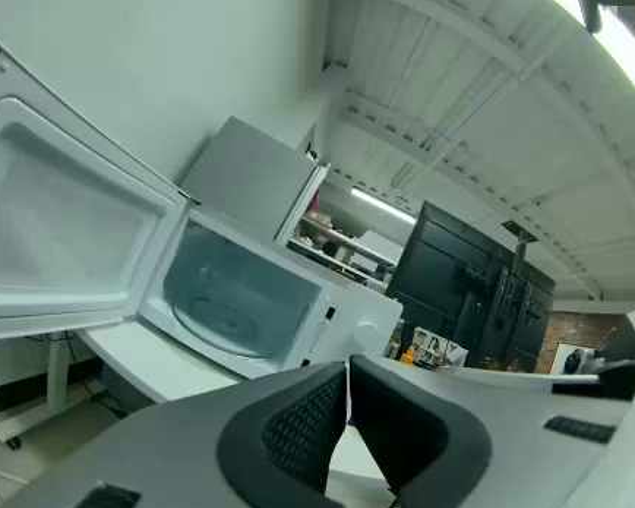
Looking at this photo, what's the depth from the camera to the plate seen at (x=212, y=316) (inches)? about 19.4 inches
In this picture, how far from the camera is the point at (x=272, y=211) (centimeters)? about 100.8 centimeters
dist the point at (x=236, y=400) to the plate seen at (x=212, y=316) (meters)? about 0.491 meters
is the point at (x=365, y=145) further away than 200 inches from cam no
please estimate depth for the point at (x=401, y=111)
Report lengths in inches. about 83.6 inches
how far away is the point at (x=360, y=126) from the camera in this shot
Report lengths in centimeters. about 252.0 centimeters
